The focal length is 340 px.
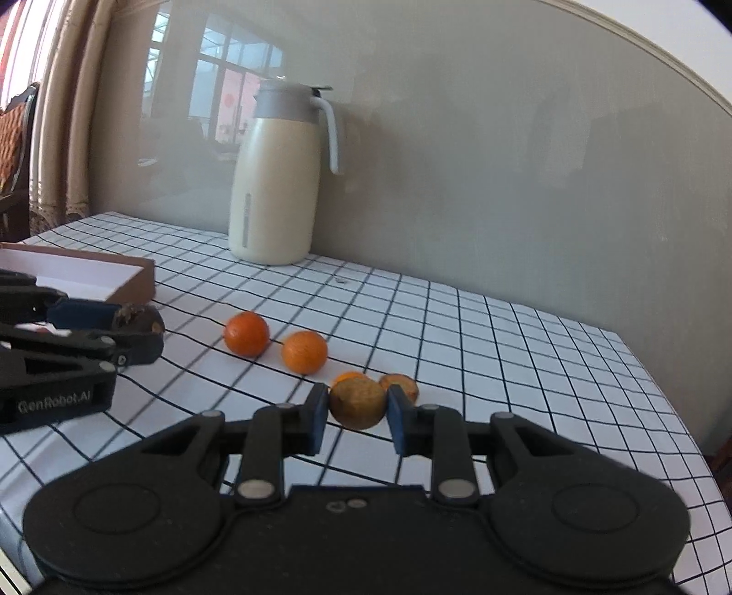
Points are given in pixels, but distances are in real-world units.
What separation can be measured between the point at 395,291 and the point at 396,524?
1.493 ft

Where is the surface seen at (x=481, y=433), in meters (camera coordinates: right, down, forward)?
(0.035, 0.034, 0.088)

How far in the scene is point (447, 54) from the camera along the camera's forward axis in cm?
41.6

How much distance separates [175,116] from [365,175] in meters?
0.43

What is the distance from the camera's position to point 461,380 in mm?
326

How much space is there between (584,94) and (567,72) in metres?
0.04

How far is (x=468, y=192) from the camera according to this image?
50.2cm

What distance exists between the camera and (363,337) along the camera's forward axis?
36.9 cm

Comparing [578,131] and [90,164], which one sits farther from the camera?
[90,164]

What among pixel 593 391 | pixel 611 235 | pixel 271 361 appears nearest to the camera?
pixel 271 361

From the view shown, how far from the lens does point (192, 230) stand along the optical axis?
597 millimetres

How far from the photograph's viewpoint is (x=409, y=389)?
265 millimetres

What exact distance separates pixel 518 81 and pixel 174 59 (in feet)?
2.22

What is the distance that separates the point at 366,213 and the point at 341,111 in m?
0.18

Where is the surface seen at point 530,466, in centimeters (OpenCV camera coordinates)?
(3.6, 3.3, 6.1)

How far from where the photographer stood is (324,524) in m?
0.05

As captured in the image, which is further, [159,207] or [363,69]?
[159,207]

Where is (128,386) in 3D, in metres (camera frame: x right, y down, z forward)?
(-0.190, 0.060, 0.230)

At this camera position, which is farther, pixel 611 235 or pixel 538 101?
pixel 611 235

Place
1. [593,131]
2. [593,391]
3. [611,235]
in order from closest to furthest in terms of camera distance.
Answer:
[593,391] < [593,131] < [611,235]

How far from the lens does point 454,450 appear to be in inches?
2.88

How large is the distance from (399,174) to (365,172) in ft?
0.18

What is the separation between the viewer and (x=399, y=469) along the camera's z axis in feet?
0.71
